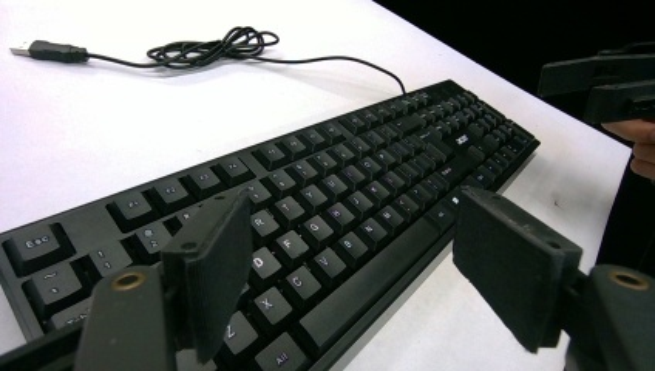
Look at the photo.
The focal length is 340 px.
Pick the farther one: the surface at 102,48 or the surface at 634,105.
surface at 102,48

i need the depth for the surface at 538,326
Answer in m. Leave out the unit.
0.070

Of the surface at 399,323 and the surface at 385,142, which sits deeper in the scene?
surface at 385,142

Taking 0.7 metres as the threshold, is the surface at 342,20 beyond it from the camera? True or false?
False

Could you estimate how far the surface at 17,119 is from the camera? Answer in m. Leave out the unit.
0.204

